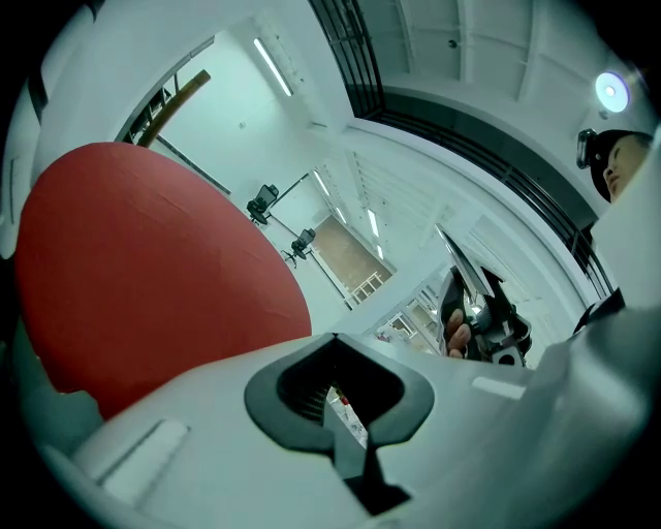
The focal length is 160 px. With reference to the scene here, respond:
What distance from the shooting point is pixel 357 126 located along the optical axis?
7.134 ft

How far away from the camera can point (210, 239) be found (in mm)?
428

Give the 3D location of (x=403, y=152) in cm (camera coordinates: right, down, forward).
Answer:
(100.0, -154.2, 179.6)

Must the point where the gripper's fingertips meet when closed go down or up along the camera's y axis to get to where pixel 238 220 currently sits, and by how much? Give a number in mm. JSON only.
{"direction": "up", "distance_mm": 273}

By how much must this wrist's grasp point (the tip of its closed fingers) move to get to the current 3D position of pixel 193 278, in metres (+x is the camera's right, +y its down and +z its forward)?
(-0.326, -0.017, 0.180)

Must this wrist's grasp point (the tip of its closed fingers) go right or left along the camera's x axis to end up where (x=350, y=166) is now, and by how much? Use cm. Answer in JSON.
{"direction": "right", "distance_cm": 42.3}

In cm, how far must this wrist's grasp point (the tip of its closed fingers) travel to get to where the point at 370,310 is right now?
140.6

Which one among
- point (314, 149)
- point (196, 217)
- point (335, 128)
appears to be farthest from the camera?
point (314, 149)

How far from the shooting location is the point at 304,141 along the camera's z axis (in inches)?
128.77

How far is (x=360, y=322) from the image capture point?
4.624 feet

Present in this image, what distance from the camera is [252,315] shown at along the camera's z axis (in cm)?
38.9

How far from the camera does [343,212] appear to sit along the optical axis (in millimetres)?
5806

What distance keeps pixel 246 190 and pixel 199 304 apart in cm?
409.7

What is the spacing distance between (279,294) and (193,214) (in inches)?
16.90

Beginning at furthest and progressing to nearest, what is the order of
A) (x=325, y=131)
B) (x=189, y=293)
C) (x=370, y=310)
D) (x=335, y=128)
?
(x=325, y=131)
(x=335, y=128)
(x=370, y=310)
(x=189, y=293)

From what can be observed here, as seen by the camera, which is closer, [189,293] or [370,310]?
[189,293]

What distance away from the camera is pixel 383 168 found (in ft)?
8.89

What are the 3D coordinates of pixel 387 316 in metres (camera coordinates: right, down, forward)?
(0.531, 0.509, 1.381)

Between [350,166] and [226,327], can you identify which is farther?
[350,166]

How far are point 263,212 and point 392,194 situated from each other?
305.0 centimetres

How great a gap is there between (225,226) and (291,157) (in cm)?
387.9

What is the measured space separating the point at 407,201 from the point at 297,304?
309.8 centimetres

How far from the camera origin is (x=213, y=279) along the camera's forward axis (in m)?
0.34

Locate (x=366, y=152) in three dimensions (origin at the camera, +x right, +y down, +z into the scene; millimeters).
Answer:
(578, -1848, 2257)

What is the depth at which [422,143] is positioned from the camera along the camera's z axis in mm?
1615

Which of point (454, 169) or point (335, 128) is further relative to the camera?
point (335, 128)

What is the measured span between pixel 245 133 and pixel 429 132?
11.647 ft
